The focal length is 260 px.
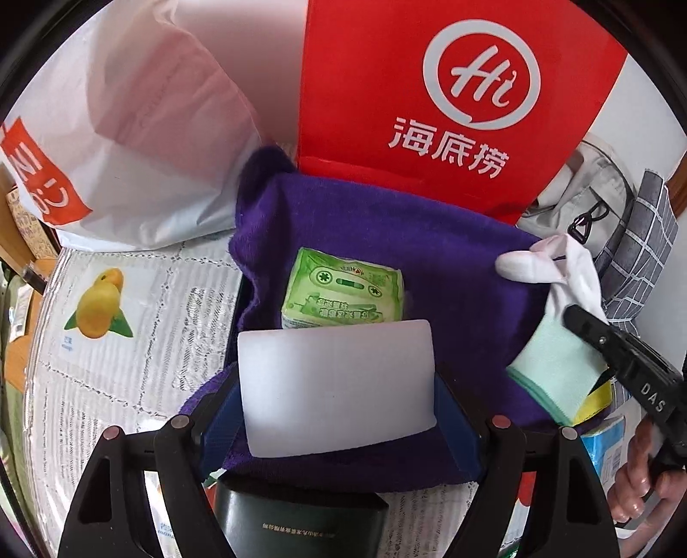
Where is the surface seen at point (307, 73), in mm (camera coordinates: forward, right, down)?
(120, -20, -141)

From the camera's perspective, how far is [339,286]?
0.16m

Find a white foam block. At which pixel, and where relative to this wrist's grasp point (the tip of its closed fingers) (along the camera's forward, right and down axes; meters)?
(334,369), offset (-0.033, -0.001, -0.008)

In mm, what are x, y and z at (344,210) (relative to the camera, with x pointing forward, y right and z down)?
(202, 4, -70)

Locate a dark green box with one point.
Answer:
[296,528]

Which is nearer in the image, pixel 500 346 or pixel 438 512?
pixel 438 512

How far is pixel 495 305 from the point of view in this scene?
0.694ft

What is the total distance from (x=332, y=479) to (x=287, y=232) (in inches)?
6.52

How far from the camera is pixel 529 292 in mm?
223

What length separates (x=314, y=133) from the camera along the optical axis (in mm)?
165

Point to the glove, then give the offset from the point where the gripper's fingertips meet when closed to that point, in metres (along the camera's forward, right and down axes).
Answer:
[563, 274], offset (0.003, 0.156, -0.051)

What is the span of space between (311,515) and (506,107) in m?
0.26

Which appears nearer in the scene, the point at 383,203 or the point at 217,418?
the point at 217,418

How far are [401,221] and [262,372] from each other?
16.9 cm

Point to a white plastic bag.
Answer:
(128,128)

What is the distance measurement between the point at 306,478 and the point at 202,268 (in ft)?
0.54

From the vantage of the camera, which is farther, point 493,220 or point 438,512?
point 493,220

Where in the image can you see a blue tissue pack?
(610,450)

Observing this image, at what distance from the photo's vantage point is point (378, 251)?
210 millimetres

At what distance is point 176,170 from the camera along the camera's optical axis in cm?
12.2

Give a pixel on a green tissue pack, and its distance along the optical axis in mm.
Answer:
[343, 295], 157 mm

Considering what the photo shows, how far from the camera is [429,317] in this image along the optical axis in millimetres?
196

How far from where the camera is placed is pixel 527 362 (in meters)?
0.15
